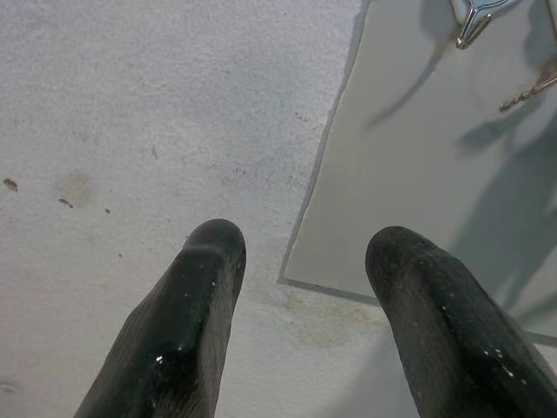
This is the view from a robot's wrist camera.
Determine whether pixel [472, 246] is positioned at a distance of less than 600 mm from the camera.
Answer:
Yep.
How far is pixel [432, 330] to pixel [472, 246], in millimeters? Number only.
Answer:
198
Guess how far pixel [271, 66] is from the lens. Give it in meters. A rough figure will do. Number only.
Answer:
0.20
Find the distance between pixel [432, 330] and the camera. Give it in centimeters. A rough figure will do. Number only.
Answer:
7
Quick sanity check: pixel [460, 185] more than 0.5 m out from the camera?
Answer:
Nope.
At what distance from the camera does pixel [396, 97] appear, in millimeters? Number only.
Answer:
201
